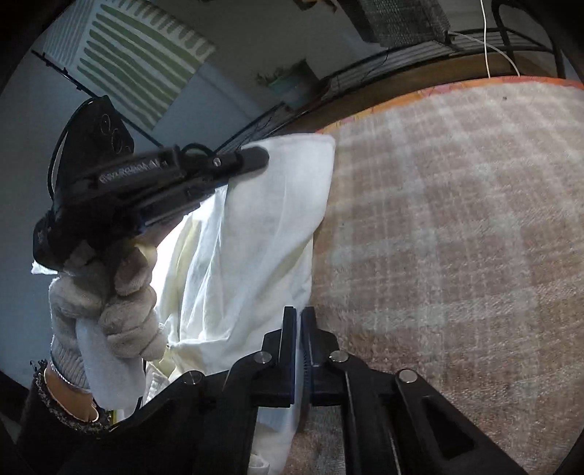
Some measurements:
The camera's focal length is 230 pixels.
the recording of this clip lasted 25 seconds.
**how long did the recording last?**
the recording lasted 25 seconds.

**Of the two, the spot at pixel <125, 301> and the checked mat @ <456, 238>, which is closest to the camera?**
the checked mat @ <456, 238>

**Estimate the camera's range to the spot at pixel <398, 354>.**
roughly 3.4 inches

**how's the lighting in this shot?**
dim and uneven, with dark corners

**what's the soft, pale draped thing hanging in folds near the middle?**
it looks like a piece of white cloth.

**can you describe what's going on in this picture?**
a hand in a pale knitted glove is by a black device with lettering on its arm, next to some draped white fabric. a brownish checked surface with an orange edge fills the right side, and dark gripper fingers poke in from the bottom. the background is dim and blurry, with something striped up in the corner.

